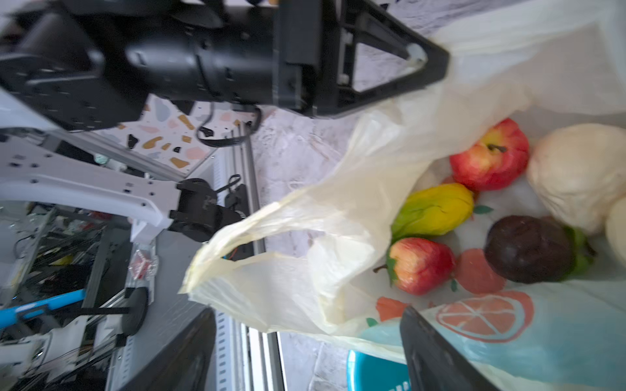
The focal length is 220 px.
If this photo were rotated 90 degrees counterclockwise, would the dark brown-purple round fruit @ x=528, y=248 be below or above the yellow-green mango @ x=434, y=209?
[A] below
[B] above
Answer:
[B]
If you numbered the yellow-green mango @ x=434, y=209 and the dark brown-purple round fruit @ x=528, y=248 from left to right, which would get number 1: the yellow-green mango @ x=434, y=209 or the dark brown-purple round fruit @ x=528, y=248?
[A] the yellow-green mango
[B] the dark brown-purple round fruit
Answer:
[A]
